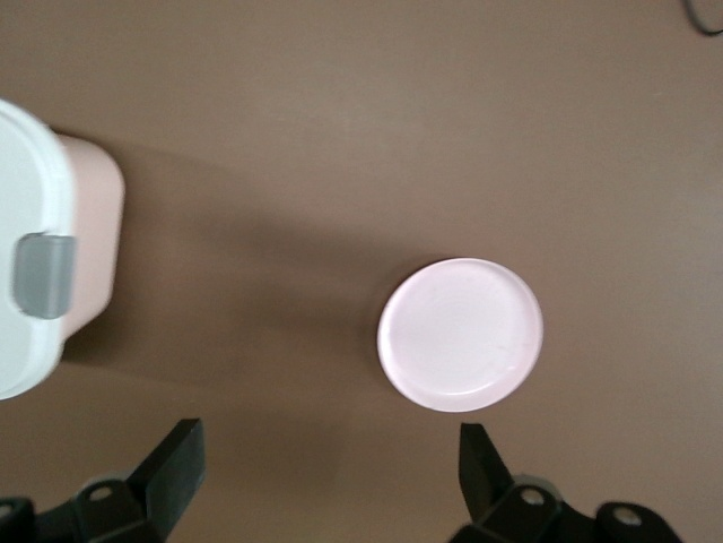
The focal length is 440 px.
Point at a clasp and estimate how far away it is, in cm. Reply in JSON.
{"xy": [42, 275], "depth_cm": 32.3}
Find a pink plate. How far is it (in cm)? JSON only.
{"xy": [460, 335], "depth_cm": 51.0}
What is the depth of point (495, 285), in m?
0.497
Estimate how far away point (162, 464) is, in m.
0.119
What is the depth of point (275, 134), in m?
0.458
